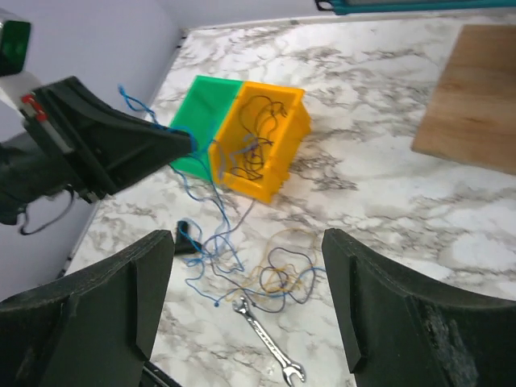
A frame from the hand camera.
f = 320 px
What's the range from the camera to the yellow bin? Round it.
About 0.59 metres from the camera.
I need the width of the yellow bin. Round it.
My estimate is 0.13 metres.
What depth would a depth sensor at the camera report for the small wrench? Round it.
Somewhere near 0.42 metres.
How far would I have to move to get from the small wrench @ <291, 368> to the yellow bin @ <262, 131> in a straight line? Round it.
roughly 0.39 metres
Estimate the actual length of the yellow bin. Round it.
Somewhere around 0.18 metres.
